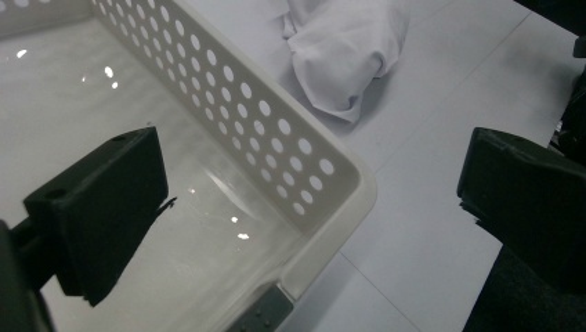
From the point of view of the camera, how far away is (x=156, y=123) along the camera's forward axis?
0.715ft

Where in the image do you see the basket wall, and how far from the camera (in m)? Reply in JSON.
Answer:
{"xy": [277, 130], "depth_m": 0.160}

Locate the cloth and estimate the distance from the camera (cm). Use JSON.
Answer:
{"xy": [353, 47], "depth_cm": 23.0}

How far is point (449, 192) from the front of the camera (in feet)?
0.819

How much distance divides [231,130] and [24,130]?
136 millimetres

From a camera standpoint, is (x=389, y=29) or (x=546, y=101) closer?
(x=389, y=29)

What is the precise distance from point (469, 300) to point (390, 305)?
0.060 meters

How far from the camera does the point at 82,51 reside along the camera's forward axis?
239 mm

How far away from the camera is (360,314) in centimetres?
18.2

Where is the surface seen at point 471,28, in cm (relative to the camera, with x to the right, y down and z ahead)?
(25.0, -19.3, 41.6)

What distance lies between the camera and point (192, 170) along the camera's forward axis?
20.5 centimetres

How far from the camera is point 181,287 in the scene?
16.8 cm

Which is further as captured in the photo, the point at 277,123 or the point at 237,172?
the point at 237,172

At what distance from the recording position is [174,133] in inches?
8.57

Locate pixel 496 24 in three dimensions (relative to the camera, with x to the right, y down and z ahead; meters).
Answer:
(0.301, -0.210, 0.439)

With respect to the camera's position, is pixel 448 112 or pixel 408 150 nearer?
pixel 408 150

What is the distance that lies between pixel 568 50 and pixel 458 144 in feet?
1.085

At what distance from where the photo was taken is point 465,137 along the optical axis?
0.291 metres

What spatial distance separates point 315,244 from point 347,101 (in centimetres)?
15.7
